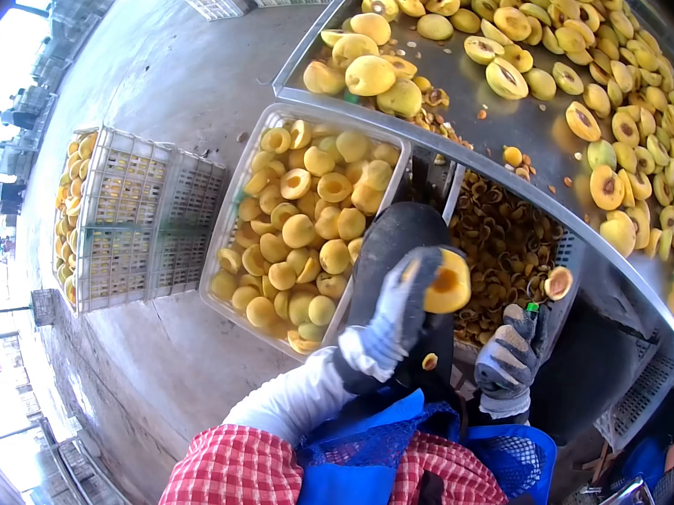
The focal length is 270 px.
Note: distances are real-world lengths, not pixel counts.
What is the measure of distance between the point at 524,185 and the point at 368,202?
1.016ft

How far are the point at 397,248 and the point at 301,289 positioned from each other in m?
0.28

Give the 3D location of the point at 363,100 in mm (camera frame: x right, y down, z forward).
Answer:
(40, -232, 361)

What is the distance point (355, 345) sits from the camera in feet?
0.93

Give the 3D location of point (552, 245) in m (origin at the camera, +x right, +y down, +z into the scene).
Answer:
(0.533, -0.021, 0.507)

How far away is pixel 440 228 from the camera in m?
0.39

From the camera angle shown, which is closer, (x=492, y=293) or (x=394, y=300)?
(x=394, y=300)

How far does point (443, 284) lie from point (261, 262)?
43.7 centimetres

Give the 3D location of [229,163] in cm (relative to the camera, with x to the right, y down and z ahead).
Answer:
(-39.8, -33.1, 90.0)

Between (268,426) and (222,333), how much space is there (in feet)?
2.64

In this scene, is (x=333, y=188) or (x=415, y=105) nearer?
(x=415, y=105)

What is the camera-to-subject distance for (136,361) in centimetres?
109.8

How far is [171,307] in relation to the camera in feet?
3.26

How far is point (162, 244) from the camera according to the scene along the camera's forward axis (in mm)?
711

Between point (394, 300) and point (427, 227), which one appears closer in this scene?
point (394, 300)

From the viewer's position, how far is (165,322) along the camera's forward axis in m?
1.01

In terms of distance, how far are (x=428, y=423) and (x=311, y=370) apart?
166 millimetres

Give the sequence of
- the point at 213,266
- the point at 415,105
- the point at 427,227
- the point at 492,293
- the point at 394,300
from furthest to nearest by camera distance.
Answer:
the point at 213,266, the point at 492,293, the point at 427,227, the point at 415,105, the point at 394,300

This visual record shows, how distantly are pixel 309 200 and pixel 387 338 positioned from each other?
1.311 ft

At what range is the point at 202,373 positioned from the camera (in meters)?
0.99

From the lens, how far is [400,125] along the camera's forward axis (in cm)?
32.1

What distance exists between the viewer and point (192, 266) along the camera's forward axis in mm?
879

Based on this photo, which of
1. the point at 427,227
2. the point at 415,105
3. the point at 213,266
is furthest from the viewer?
the point at 213,266
